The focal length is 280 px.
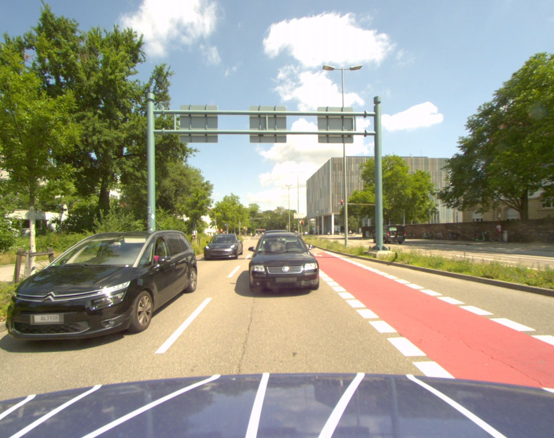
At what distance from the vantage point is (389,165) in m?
54.8

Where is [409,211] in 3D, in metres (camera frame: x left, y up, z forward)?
(-26.27, 1.42, 57.54)

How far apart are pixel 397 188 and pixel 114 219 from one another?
147 ft

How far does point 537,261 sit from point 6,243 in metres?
26.5

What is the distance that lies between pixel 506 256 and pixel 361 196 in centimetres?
3461

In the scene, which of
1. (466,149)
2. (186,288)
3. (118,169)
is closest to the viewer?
(186,288)

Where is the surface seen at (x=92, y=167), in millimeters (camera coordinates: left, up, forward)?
(14644, 4014, 21777)

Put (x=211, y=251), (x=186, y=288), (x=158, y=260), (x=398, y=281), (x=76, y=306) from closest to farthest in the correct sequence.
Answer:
1. (x=76, y=306)
2. (x=158, y=260)
3. (x=186, y=288)
4. (x=398, y=281)
5. (x=211, y=251)

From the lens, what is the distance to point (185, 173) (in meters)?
36.8

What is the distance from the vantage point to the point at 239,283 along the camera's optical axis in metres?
8.90

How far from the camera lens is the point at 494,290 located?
682 centimetres

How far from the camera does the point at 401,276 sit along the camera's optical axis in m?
9.30

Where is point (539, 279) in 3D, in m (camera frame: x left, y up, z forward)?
(-6.26, -1.46, 6.91)

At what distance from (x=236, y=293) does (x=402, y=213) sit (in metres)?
51.2

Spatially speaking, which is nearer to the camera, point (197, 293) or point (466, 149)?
point (197, 293)

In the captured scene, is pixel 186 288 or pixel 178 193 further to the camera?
pixel 178 193

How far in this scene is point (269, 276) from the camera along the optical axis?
6.32 meters

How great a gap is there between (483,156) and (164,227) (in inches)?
1249

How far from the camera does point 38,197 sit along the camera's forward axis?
605 centimetres

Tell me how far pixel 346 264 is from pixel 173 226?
2397 cm

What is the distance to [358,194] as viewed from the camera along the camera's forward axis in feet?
170

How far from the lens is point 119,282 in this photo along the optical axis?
156 inches
